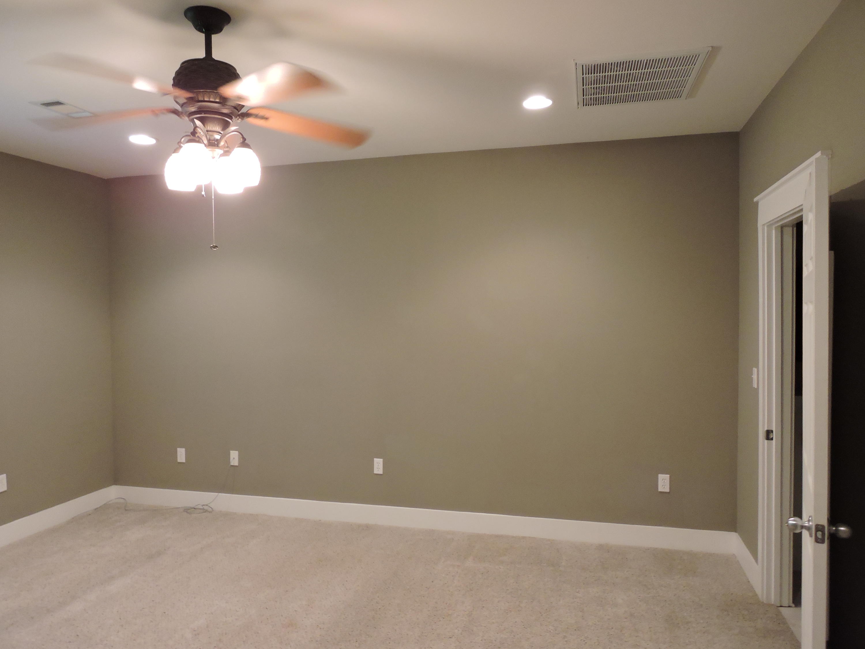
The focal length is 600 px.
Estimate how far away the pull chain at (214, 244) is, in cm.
233.5
